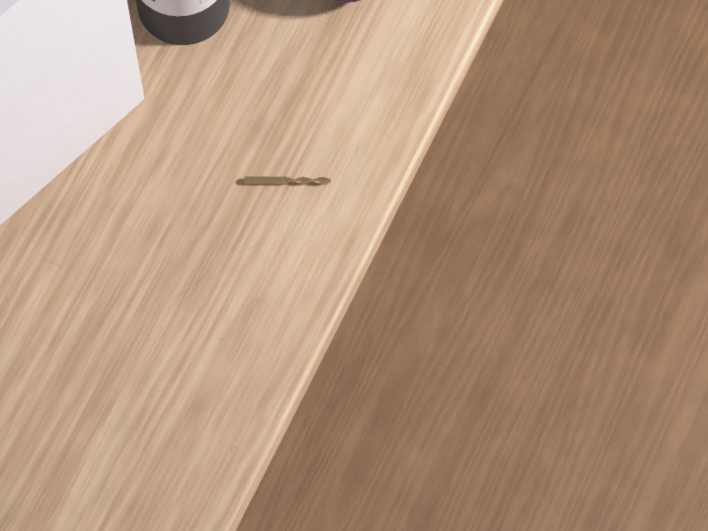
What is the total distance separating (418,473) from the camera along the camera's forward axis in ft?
6.896

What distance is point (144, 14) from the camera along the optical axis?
4.310 feet

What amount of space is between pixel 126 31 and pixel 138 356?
0.196 m

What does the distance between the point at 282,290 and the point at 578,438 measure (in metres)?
0.904

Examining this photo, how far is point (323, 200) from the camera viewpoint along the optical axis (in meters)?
1.294

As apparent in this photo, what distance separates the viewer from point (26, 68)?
1158mm

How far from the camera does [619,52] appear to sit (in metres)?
2.276

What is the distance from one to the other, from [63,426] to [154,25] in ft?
0.867

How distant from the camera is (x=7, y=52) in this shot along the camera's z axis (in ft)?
3.694

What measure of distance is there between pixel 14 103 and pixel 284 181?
0.194 metres

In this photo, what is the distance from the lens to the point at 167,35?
1.321 metres

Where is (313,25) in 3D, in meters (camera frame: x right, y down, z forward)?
(-0.026, -0.155, 1.337)

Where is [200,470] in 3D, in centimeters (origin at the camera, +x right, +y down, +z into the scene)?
(-9.1, 12.2, 123.0)

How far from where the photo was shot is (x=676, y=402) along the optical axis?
7.001 ft

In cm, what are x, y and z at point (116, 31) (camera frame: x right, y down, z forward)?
(-13.9, -13.7, 121.3)

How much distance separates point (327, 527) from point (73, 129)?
0.896 meters

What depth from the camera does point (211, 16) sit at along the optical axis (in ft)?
4.298

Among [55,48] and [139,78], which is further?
[139,78]

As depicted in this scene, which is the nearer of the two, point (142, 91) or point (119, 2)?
point (119, 2)

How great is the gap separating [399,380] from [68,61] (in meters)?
0.996
